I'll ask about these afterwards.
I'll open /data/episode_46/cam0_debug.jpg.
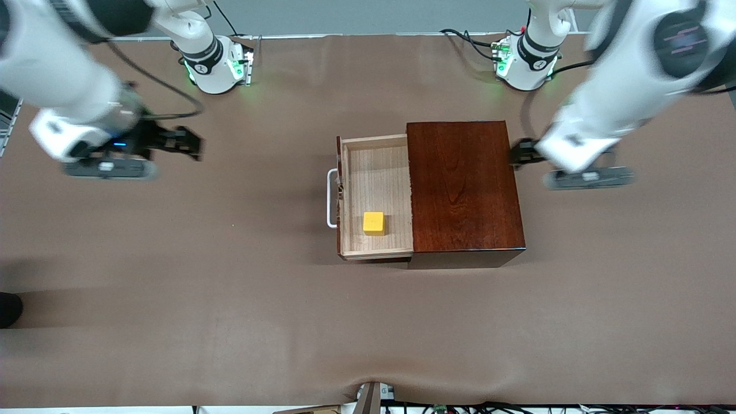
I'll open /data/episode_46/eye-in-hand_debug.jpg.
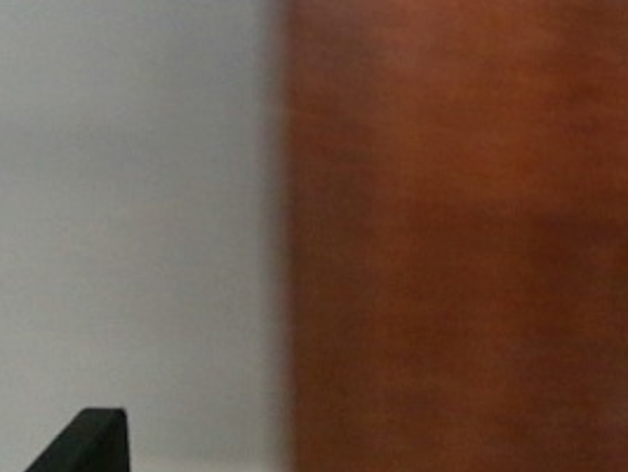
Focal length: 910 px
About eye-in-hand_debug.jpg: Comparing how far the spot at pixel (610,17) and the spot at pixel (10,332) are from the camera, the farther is the spot at pixel (10,332).
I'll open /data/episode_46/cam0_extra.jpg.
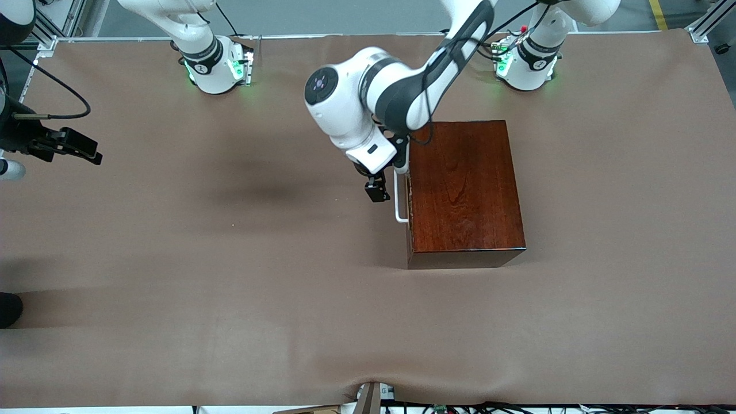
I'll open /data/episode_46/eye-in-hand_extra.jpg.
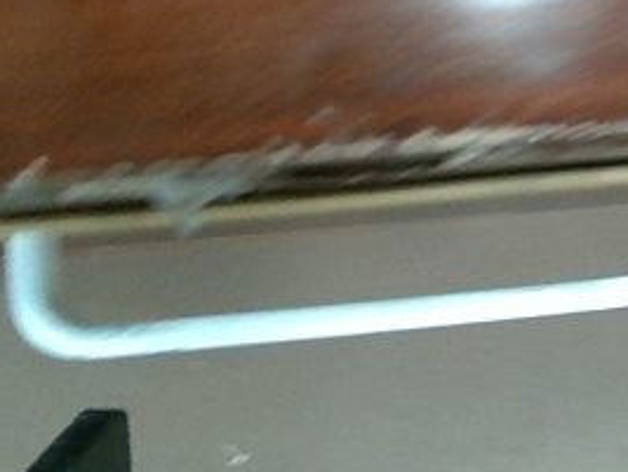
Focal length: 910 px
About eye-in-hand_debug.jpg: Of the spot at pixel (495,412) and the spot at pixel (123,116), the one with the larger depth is the spot at pixel (123,116).
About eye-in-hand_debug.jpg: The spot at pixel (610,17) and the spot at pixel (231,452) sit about 43.0 cm from each other.
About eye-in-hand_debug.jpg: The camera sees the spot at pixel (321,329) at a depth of 33.8 cm.
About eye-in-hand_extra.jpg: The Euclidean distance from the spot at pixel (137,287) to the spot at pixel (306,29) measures 23.7 cm.
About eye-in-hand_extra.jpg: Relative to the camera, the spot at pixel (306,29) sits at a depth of 17.2 cm.
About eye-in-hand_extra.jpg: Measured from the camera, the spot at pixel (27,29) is 17.7 cm away.
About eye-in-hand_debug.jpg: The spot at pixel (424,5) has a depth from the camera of 28.8 cm.
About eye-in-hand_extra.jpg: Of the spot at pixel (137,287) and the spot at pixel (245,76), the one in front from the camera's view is the spot at pixel (245,76).
